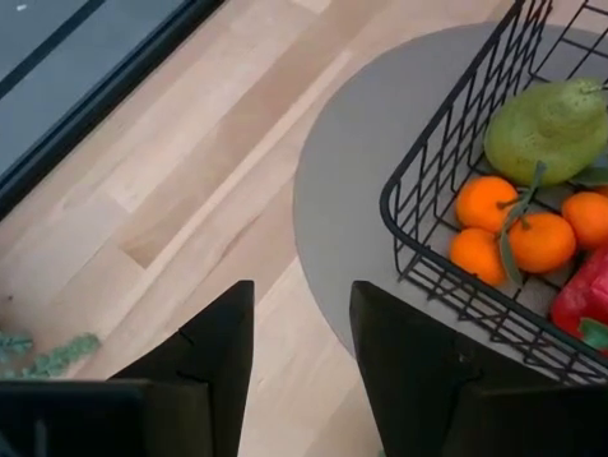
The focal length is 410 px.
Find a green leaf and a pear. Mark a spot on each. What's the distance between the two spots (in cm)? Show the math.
Green leaf: at (602, 332), depth ≈ 25.4 cm
Pear: at (551, 127), depth ≈ 27.8 cm
Difference in the image plane ≈ 13.5 cm
Depth difference = 27.8 - 25.4 = 2.4 cm
Distance = sqrt(difference in the image plane^2 + depth difference^2) = sqrt(13.5^2 + 2.4^2) = 13.7 cm
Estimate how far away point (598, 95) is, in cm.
26.9
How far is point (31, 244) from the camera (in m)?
0.379
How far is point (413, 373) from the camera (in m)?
0.069
